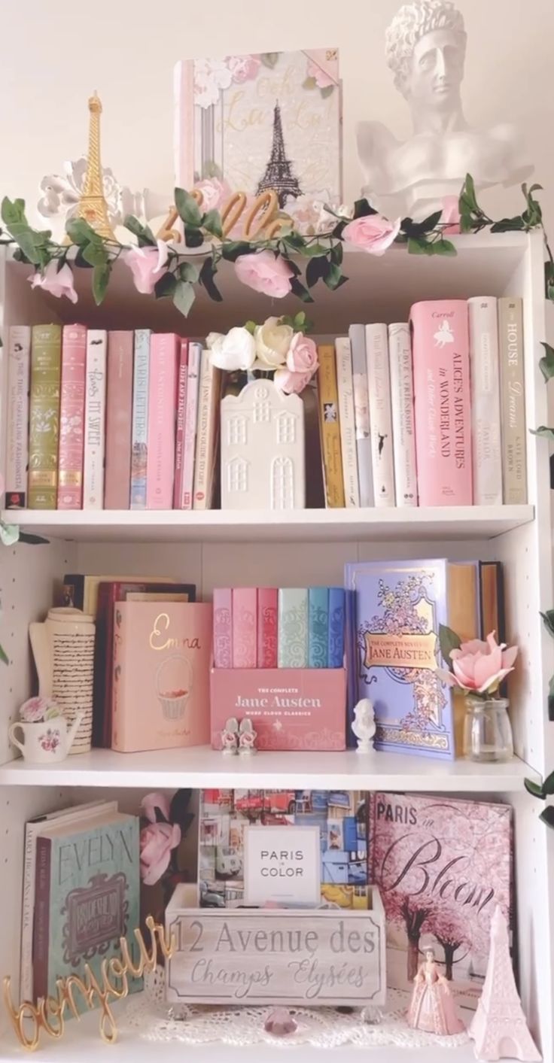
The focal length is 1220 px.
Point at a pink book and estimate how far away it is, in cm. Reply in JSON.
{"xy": [442, 403], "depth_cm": 134.6}
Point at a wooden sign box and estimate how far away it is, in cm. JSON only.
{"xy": [277, 955], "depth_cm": 138.5}
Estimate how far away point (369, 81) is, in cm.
164.8
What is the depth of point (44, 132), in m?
1.692
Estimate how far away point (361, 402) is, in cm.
138.3
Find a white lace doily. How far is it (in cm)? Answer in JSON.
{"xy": [252, 1023], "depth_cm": 137.1}
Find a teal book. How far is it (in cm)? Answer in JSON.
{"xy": [84, 898], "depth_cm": 144.1}
